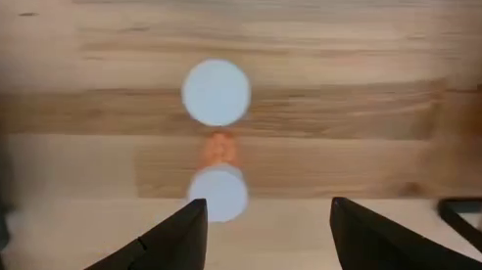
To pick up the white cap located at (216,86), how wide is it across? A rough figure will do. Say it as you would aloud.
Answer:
Three centimetres.
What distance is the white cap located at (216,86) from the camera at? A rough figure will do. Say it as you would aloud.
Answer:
Twelve centimetres.
